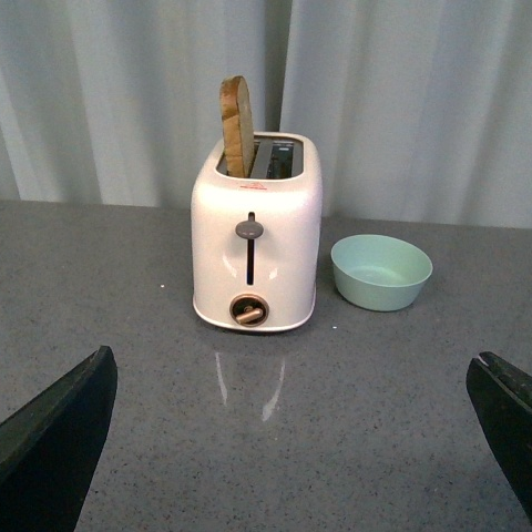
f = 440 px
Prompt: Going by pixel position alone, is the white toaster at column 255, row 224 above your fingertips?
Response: yes

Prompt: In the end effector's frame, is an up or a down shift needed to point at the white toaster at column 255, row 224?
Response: down

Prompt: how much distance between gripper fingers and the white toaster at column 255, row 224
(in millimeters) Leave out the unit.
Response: 287

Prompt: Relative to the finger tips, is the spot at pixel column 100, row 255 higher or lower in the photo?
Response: higher

